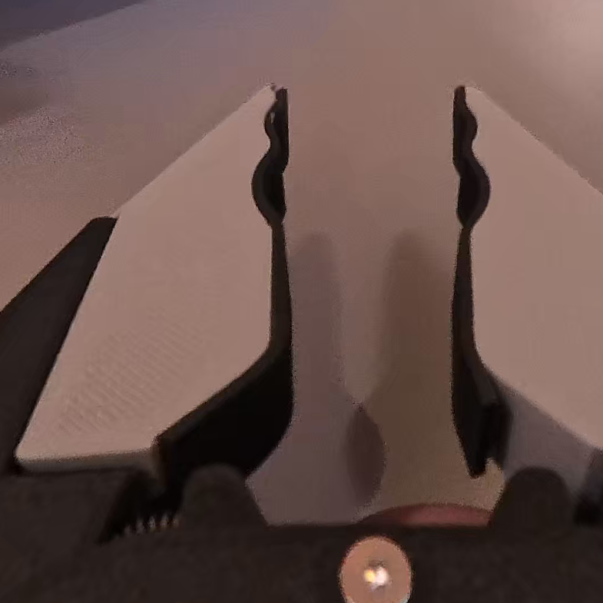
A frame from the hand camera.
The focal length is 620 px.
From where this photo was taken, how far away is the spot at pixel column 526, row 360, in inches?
I'd estimate 3in.

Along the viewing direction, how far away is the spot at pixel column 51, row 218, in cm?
Looks like 20cm.

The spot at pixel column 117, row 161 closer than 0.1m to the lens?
No.

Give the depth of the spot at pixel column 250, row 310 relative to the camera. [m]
Approximately 0.08m.

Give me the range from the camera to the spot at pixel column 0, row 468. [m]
It's 0.07m away.

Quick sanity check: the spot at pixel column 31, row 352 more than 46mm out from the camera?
Yes.

